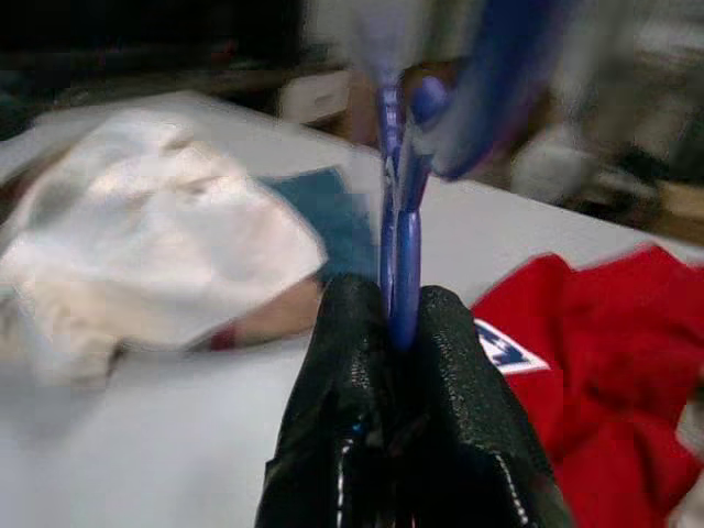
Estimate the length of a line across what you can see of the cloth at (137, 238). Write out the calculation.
Physical size ≈ 19.8 cm
Edges: (19, 306), (246, 176)
Size in the image = √((246 - 19)² + (306 - 176)²) = 262 px
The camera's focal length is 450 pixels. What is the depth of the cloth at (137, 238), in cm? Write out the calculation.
Distance = focal length · physical size / size in the image = 450 · 19.8 / 262 = 34.0 cm
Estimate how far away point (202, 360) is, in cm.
33.3
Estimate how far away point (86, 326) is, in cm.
29.4
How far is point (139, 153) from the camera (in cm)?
39.4
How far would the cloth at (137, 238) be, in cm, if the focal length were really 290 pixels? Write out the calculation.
Distance = focal length · physical size / size in the image = 290 · 19.8 / 262 = 21.9 cm
